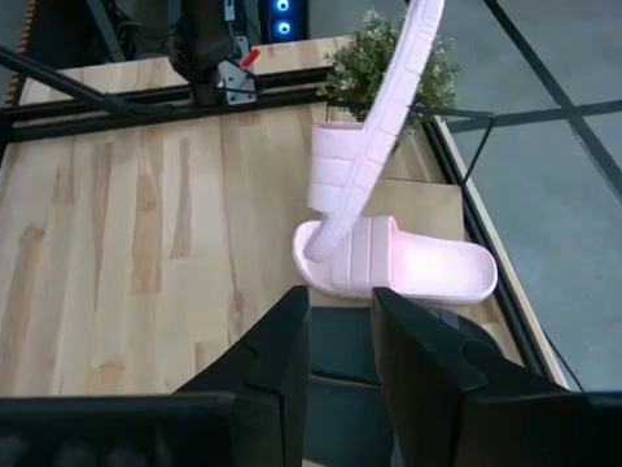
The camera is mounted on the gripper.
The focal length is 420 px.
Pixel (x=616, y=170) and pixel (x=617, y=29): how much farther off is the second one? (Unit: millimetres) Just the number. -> 533
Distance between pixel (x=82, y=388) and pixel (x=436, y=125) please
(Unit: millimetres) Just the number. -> 658
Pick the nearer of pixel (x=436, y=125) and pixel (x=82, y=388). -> pixel (x=82, y=388)
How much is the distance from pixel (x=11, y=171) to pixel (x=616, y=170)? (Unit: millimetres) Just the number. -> 2136
